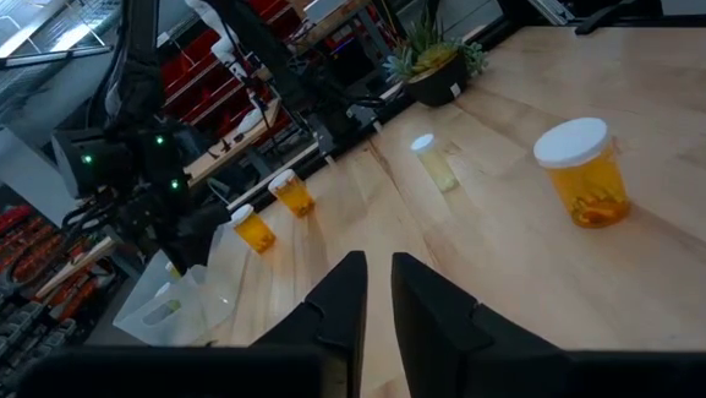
[request] How far is the surface at (21, 37) from where the picture was taken?
[reply] About 400.4 cm.
[request] At what distance from the camera does the surface at (474, 227) appear?
[reply] About 35.9 cm.
[request] Estimate depth: the surface at (10, 105).
[reply] About 417.9 cm.
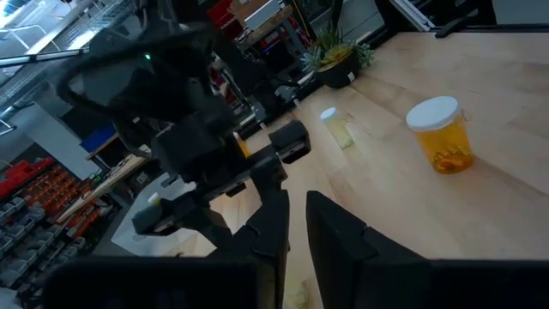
[request] How far is the surface at (533, 106) from where the picture was taken?
[reply] About 28.0 cm.
[request] At what distance from the camera does the surface at (208, 101) appear?
[reply] About 22.1 cm.
[request] Estimate depth: the surface at (48, 169).
[reply] About 361.1 cm.
